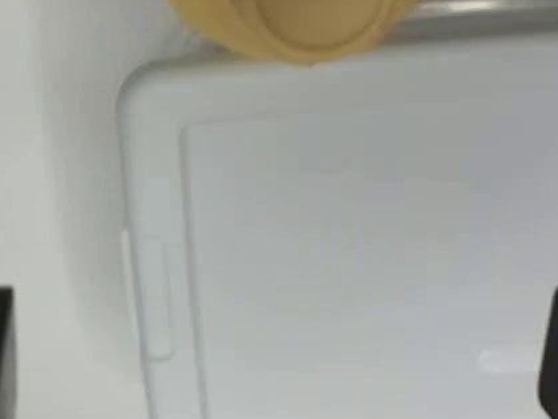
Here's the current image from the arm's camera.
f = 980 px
farthest of the spot at (63, 79) and the spot at (513, 93) - The spot at (63, 79)
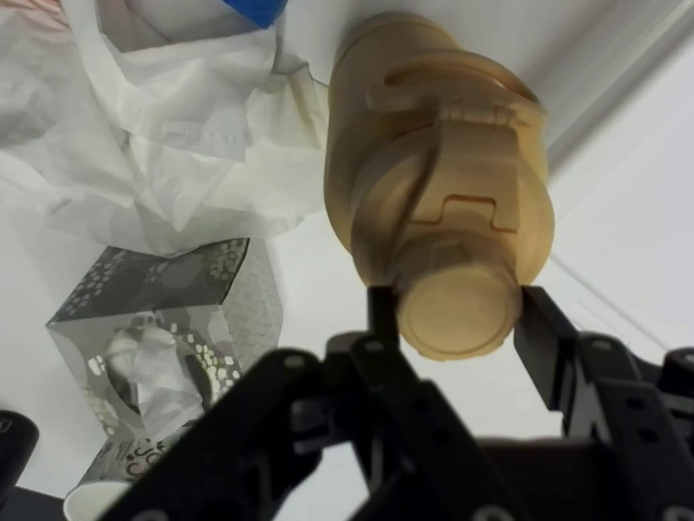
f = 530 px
farthest of the bottle at (357, 145) and the spot at (301, 122) - The spot at (301, 122)
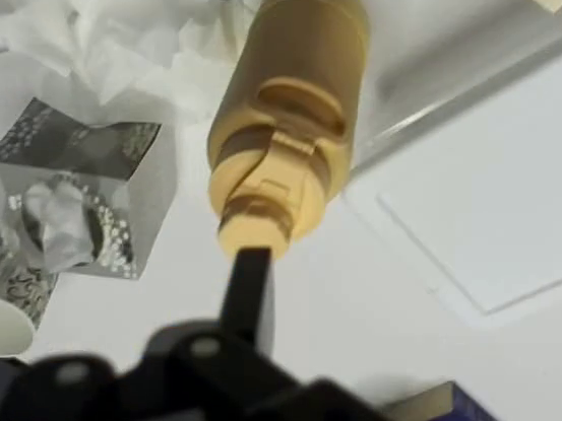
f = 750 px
farthest of the bottle at (297, 67) and the spot at (207, 127) - The spot at (207, 127)
